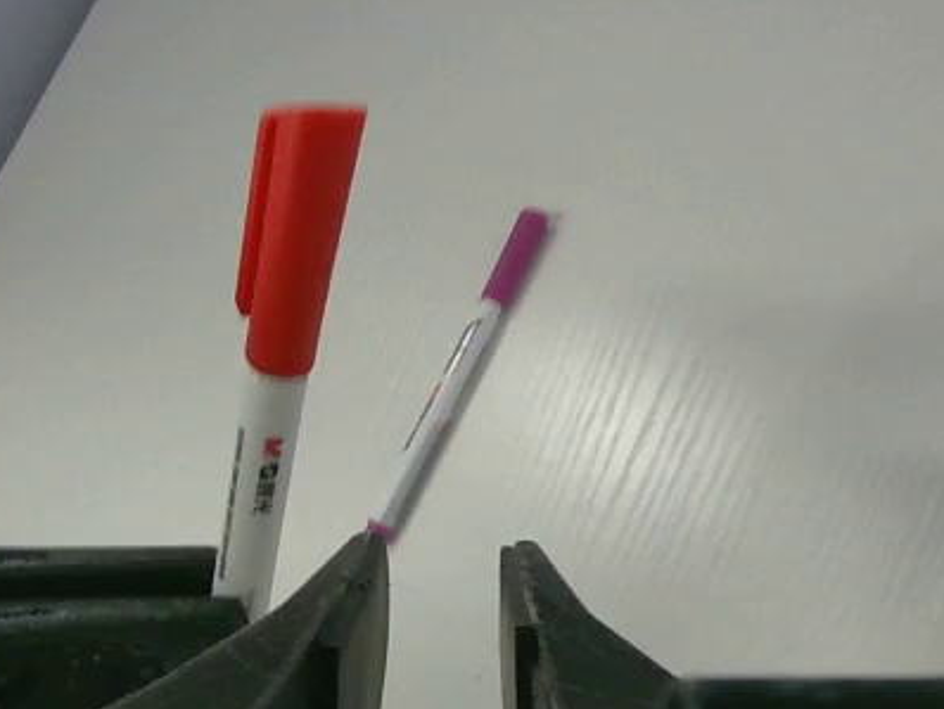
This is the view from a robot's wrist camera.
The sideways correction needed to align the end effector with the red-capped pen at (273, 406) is 2.9cm to the left.
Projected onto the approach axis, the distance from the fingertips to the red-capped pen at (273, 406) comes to 1.5cm.
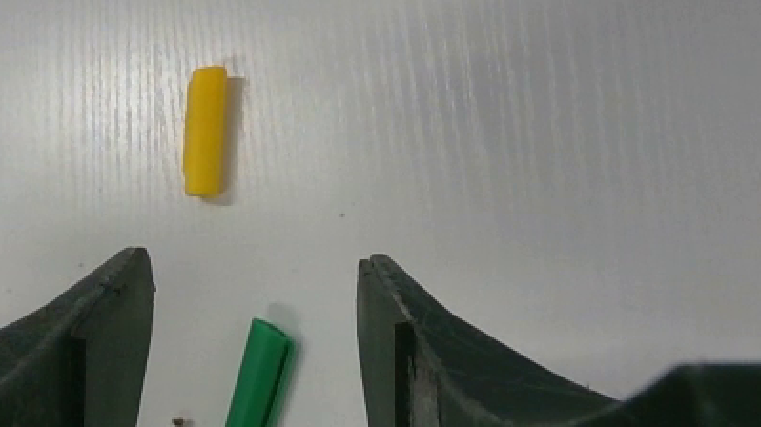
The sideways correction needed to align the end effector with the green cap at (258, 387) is 0.4cm to the left.
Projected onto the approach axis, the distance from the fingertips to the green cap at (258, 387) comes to 1.1cm.
